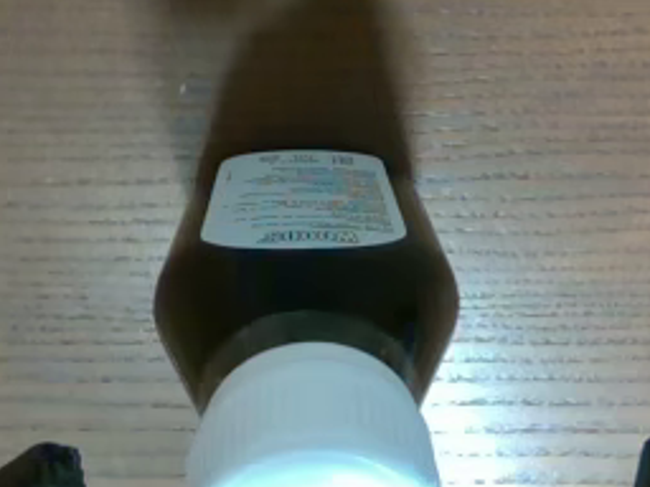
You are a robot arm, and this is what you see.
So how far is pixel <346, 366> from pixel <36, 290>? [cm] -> approximately 12.3 centimetres
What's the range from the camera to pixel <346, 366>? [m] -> approximately 0.100 metres
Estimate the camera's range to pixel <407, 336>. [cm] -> approximately 12.1 centimetres
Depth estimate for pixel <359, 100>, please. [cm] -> approximately 18.5 centimetres
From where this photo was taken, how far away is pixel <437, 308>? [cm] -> approximately 13.2 centimetres
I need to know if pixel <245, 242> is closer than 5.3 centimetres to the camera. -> nope
